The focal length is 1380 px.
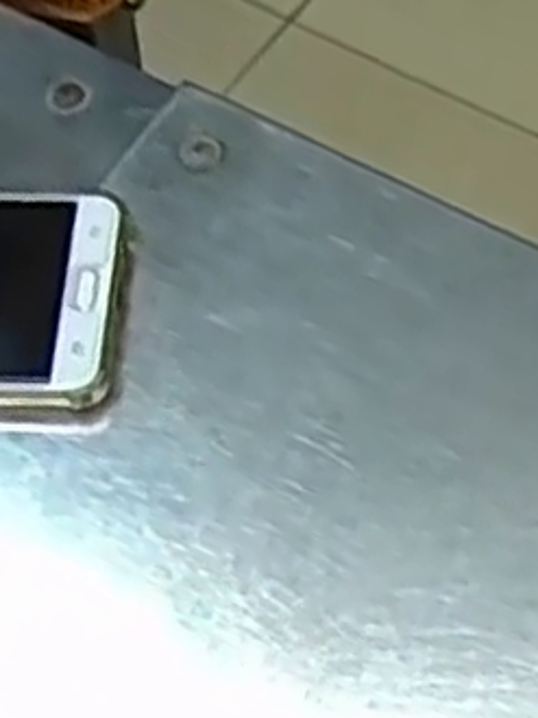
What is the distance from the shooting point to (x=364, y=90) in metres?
1.546

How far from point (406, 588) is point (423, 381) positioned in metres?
0.069

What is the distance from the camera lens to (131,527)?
0.407m

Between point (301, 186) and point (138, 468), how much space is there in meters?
0.116

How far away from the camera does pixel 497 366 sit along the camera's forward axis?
16.71 inches

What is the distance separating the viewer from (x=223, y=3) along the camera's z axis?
155.5 centimetres

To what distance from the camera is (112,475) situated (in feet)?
1.354

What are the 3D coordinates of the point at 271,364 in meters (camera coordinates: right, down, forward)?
(0.001, 0.002, 0.429)

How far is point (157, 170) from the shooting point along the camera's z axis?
1.538 ft

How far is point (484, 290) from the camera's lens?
439 mm

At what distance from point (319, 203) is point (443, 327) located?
0.063 meters

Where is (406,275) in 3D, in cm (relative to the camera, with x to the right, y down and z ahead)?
(4.4, -2.7, 44.6)

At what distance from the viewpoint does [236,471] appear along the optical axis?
0.412 m

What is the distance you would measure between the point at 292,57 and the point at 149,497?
121.1cm

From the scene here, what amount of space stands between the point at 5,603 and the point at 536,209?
116.6 cm

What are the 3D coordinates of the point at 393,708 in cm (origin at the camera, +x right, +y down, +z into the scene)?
(3.4, 9.7, 37.5)

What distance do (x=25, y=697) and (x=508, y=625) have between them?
5.42 inches

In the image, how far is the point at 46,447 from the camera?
41.4 cm

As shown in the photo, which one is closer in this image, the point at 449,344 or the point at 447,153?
the point at 449,344
